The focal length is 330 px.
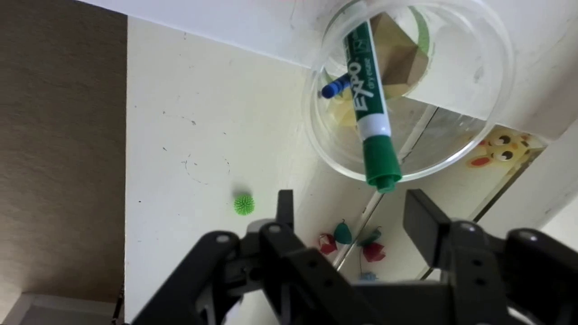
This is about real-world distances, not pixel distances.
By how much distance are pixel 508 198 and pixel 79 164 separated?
1824mm

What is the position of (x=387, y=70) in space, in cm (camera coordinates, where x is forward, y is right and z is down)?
(21.2, 6.2, -6.0)

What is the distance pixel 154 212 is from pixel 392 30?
0.567 meters

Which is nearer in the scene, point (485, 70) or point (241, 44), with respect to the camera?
point (241, 44)

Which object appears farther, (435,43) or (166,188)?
(166,188)

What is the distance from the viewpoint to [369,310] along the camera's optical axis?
0.075 metres

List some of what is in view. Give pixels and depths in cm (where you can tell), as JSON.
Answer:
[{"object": "marker", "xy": [368, 96], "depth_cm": 18.6}, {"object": "blue crayon", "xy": [335, 87]}, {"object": "spiky green ball", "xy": [244, 205], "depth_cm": 61.2}]

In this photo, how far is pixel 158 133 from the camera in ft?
1.762

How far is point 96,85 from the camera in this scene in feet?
4.635

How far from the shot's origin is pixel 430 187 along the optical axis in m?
0.592

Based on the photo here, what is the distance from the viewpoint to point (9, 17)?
1.236m

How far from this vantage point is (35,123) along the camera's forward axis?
150.8 cm

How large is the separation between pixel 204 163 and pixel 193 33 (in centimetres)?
36.2

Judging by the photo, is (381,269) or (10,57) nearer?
(381,269)

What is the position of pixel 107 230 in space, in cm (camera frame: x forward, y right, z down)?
(191.5, -106.1, 38.3)

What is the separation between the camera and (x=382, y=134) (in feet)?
0.583

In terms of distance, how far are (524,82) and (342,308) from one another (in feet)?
0.916

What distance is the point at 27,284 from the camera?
2192 millimetres
